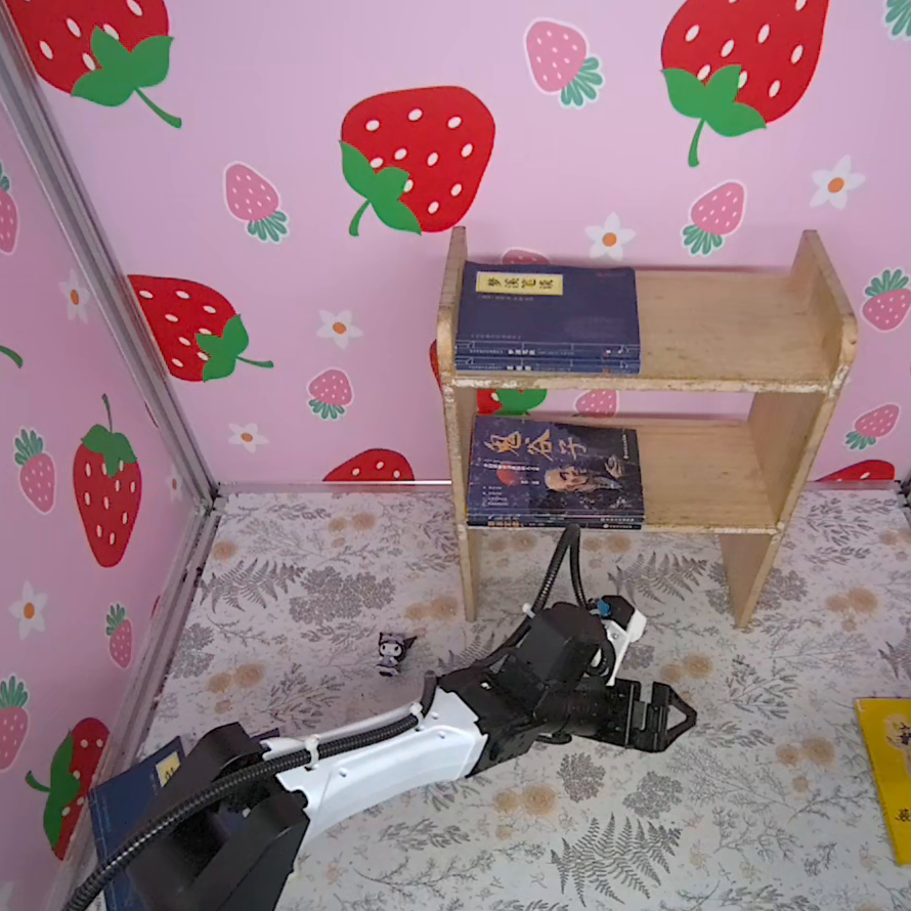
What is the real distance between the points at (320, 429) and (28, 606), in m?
0.496
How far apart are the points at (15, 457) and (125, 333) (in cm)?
27.3
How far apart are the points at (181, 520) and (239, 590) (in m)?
0.219
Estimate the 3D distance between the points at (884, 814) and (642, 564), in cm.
46.3
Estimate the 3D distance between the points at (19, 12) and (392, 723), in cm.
82.6
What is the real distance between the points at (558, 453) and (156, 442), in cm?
64.7
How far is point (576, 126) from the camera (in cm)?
85.7
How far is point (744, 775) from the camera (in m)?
0.924
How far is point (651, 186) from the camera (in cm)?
91.1
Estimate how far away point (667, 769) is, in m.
0.935
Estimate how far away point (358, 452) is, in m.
1.242
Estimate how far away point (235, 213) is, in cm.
92.8
